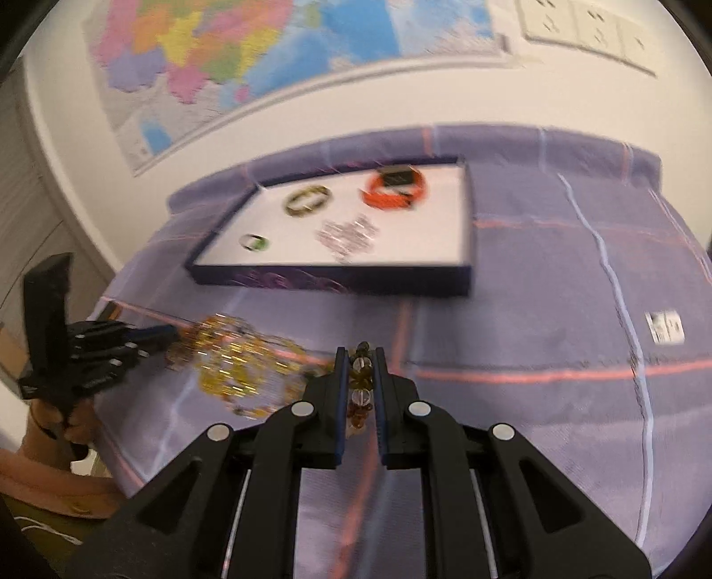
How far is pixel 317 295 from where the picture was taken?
0.224m

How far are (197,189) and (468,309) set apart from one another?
0.620 metres

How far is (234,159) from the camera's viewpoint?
477 mm

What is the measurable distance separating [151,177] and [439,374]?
2.774 ft

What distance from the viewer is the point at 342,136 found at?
0.394 m

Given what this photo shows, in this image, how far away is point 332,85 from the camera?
0.336 meters

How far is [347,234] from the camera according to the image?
0.271 meters

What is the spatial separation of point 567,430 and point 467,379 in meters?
0.070

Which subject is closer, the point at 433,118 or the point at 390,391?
the point at 390,391

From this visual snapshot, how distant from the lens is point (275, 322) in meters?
0.215

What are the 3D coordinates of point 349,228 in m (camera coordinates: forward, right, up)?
(0.278, -0.010, 0.061)

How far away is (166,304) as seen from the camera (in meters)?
0.281

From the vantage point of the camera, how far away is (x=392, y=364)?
16.6 cm

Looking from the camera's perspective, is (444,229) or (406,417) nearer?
(406,417)

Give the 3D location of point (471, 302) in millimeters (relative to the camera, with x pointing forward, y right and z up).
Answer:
(178, 78, -11)

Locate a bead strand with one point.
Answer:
[361, 379]

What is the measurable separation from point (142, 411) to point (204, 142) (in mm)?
526

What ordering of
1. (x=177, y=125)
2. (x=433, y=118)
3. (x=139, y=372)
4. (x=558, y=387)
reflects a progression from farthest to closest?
(x=177, y=125) → (x=433, y=118) → (x=139, y=372) → (x=558, y=387)
